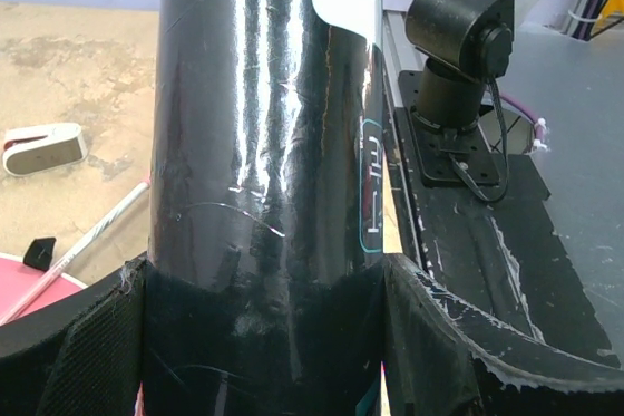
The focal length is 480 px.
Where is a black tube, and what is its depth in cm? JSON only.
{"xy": [265, 290], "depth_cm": 10.2}
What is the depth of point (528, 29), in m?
0.696
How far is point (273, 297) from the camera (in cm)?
10.2
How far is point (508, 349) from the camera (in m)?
0.081
